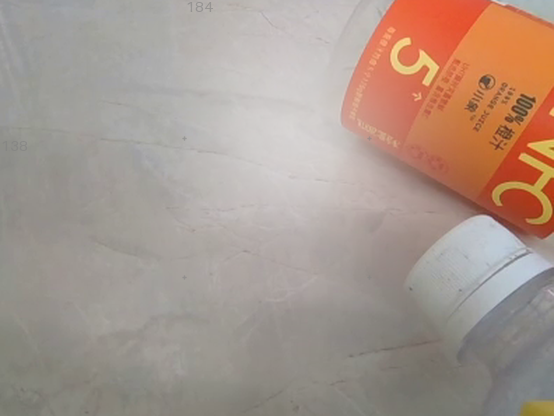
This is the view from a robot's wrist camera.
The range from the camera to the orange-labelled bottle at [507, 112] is 16 cm.
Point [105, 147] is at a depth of 21 cm.
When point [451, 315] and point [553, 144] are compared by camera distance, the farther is point [553, 144].
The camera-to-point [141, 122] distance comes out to 22 cm.
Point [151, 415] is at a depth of 14 cm.
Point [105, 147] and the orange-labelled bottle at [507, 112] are 14 cm apart.
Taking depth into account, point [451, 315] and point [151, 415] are 8 cm apart.
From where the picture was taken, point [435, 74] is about 17 cm away.
